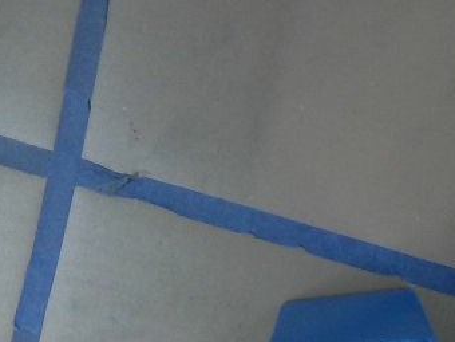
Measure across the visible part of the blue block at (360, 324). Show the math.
Actual span ≈ 4.7 cm
Endpoints: (272, 337), (424, 316)
Span in pixels = √((424 - 272)² + (337 - 316)²) = 153 px
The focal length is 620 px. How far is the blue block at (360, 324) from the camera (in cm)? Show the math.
Distance from the camera = focal length × actual span / span in pixels = 620 × 4.7 / 153 = 19.0 cm
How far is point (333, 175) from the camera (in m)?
0.212
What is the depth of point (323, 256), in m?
0.217
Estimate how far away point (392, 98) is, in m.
0.207
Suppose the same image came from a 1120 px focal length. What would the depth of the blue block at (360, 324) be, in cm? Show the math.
Distance from the camera = focal length × actual span / span in pixels = 1120 × 4.7 / 153 = 34.4 cm
